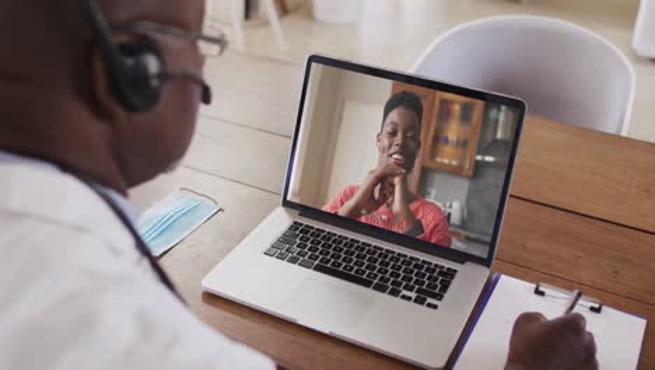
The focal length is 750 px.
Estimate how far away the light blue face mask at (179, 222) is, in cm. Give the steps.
Opposite edges: (148, 247), (213, 198)
Actual span ≈ 13.0 cm
Span in pixels = √((213 - 148)² + (247 - 198)²) = 81 px
Distance = focal length · actual span / span in pixels = 750 · 13.0 / 81 = 120.4 cm
